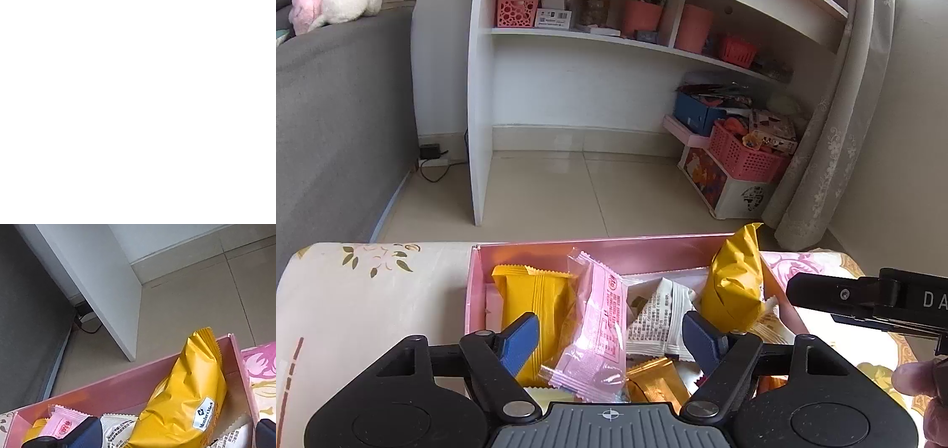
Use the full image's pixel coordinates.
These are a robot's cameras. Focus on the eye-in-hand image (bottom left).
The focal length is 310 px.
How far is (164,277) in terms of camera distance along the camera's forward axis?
115.5cm

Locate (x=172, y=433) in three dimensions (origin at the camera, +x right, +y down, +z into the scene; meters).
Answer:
(0.021, 0.061, 0.191)

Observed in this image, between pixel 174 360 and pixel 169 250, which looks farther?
pixel 169 250

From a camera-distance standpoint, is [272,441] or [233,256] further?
[233,256]

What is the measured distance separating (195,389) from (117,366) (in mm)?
702

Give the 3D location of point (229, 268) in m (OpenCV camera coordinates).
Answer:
(0.296, -0.224, 0.994)

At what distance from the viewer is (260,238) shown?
1029 millimetres

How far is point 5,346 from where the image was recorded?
2.559 ft

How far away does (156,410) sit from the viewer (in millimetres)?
208

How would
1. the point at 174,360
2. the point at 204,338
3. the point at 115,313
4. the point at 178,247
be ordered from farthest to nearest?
the point at 178,247 → the point at 115,313 → the point at 174,360 → the point at 204,338

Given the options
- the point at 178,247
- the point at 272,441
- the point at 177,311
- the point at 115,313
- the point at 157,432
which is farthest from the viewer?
the point at 178,247

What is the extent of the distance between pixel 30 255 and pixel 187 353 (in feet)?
2.998

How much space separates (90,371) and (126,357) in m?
0.118

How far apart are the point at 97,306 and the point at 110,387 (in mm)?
508

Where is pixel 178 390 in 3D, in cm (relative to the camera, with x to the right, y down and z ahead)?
(2.8, 3.7, 21.3)

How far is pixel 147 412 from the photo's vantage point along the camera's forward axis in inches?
8.38

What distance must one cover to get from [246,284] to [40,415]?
0.751 metres

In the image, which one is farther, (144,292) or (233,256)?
(144,292)

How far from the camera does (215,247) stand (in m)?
1.072

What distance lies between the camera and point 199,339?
0.224 metres

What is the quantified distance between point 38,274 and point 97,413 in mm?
810

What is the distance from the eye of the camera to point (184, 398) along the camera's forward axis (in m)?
0.207

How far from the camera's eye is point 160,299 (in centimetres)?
105.7
